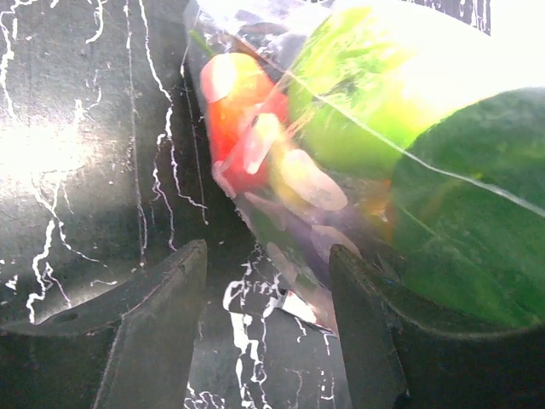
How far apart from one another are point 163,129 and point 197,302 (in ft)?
0.390

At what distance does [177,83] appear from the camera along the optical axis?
0.222 m

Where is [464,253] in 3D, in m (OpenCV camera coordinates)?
(0.052, 0.013, 0.098)

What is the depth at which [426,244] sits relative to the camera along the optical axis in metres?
0.108

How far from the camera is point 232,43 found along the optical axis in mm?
181

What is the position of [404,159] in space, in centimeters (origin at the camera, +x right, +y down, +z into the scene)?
(4.0, -1.4, 11.2)

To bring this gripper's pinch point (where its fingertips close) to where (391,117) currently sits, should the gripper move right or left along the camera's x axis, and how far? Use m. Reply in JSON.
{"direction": "right", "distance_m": 0.041}

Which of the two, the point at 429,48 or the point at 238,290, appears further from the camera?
the point at 238,290

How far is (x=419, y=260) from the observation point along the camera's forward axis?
0.362 ft

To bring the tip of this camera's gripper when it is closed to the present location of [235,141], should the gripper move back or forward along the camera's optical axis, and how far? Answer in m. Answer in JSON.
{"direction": "forward", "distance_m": 0.024}

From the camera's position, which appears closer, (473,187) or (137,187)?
(473,187)

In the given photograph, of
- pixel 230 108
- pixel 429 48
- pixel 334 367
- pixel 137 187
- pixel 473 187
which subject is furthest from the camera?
pixel 334 367

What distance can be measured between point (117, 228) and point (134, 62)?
92mm

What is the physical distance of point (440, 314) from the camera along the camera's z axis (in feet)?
0.257

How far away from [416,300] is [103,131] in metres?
0.174

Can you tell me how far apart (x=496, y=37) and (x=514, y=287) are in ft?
2.206

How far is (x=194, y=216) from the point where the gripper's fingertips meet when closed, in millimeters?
94

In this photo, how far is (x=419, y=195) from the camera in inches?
4.27

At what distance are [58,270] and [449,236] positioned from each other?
174 mm

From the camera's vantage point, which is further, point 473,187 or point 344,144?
point 344,144

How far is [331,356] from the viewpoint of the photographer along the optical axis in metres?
0.320

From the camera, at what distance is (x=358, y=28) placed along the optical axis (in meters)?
0.141

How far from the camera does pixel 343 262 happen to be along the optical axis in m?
0.122

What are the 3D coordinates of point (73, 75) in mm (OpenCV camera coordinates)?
(-100, -65, 184)

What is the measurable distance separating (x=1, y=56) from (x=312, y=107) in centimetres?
14.2

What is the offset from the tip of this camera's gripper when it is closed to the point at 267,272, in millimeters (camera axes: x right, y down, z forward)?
(-1, 31, 121)

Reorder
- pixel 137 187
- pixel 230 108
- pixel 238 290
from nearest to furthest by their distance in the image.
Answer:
pixel 230 108 → pixel 137 187 → pixel 238 290
